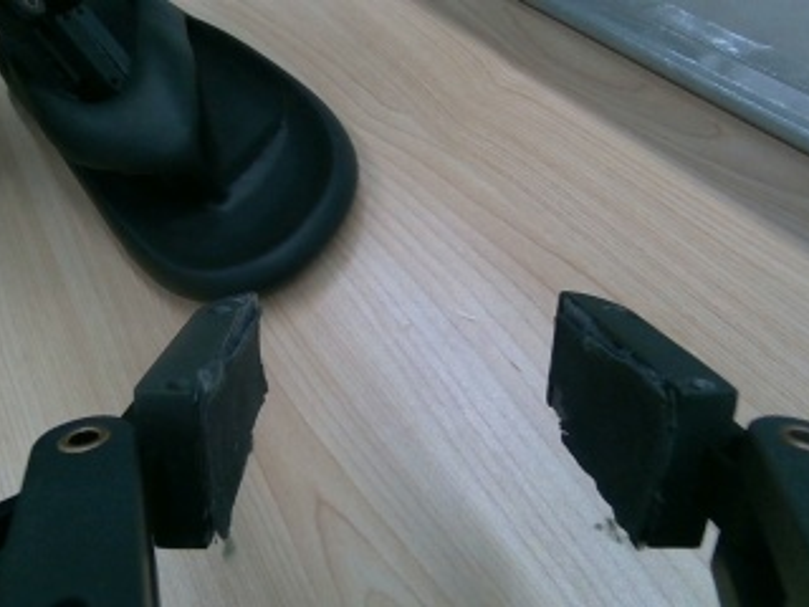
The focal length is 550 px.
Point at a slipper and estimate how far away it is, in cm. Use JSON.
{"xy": [208, 158], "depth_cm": 23.5}
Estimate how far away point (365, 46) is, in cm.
30.8
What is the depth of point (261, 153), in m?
0.251
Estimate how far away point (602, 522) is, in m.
0.162
